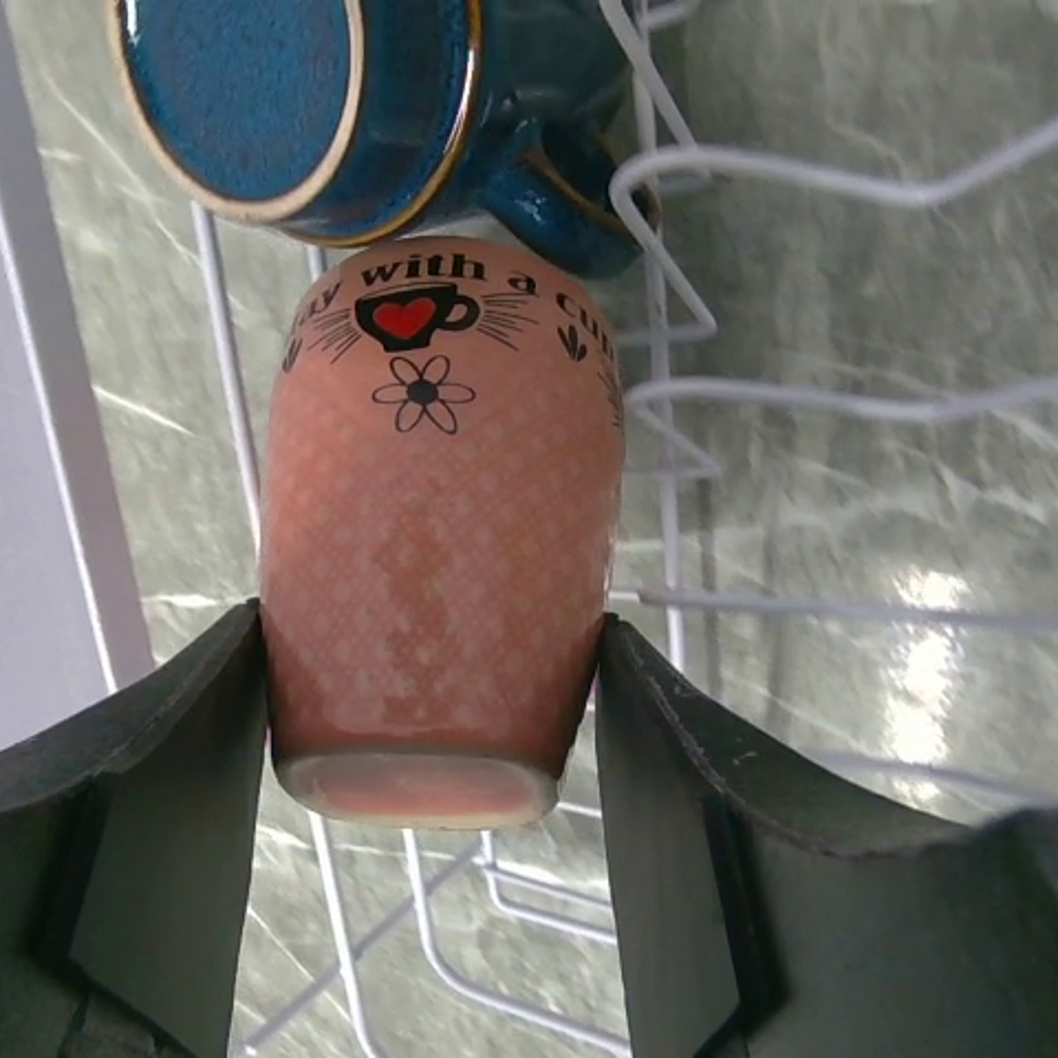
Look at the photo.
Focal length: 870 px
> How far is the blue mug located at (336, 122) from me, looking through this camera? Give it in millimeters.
121 millimeters.
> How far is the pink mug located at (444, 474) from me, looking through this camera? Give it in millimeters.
123 millimeters.
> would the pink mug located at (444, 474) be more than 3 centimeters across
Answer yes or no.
Yes.
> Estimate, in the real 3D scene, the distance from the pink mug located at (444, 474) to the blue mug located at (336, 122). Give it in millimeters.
52 millimeters.
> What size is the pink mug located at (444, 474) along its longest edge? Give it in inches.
3.7 inches.
